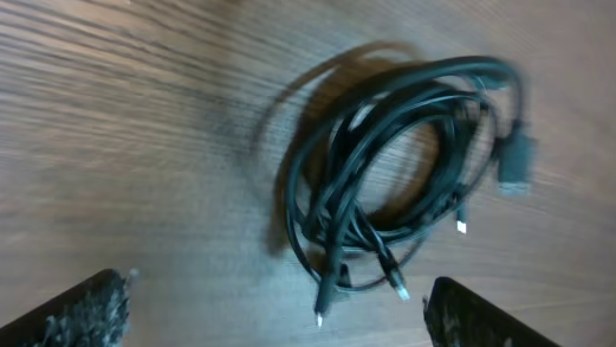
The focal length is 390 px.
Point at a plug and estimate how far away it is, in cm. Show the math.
Location: (519, 145)
Opposite edges: (499, 156), (532, 161)
Size in the image = √((532 - 499)² + (161 - 156)²) = 33 px
Real size ≈ 1.5 cm
Depth = focal length × real size / size in the image = 390 × 1.5 / 33 = 17.7 cm
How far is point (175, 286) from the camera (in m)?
0.157
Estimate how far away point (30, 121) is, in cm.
10.8
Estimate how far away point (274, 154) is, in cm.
15.3
